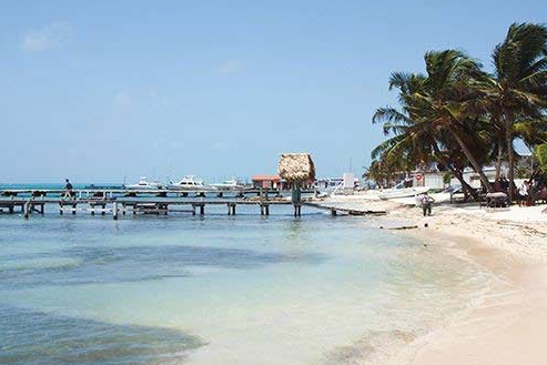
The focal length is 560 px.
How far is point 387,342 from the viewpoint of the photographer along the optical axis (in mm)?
6356

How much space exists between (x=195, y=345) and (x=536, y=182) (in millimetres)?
24821

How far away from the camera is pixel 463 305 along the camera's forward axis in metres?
8.15

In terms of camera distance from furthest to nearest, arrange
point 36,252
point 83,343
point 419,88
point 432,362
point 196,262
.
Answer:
point 419,88
point 36,252
point 196,262
point 83,343
point 432,362

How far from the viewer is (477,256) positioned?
45.1 ft

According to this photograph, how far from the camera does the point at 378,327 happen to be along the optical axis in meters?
7.06

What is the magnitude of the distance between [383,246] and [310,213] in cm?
1981

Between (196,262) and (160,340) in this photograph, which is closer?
(160,340)

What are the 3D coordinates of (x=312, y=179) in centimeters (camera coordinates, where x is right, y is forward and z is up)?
(242, 3506, 20)

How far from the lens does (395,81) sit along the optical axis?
31346 millimetres

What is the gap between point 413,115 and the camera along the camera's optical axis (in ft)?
95.4

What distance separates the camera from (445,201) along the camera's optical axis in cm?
3454

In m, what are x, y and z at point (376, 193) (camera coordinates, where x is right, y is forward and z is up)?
(10.50, 57.14, -1.14)

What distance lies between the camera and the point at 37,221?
105 feet

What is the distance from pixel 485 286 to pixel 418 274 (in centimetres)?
177

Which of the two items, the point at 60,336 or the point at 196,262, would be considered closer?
the point at 60,336

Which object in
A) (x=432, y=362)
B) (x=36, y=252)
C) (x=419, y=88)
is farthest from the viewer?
(x=419, y=88)

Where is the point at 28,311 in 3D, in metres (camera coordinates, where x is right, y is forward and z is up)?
(-3.74, 8.57, -1.96)

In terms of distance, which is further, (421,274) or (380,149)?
(380,149)

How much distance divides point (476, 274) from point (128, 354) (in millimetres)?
7424

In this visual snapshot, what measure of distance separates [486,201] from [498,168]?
14.9ft

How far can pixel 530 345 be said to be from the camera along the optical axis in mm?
5790

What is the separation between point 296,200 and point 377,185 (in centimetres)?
4468
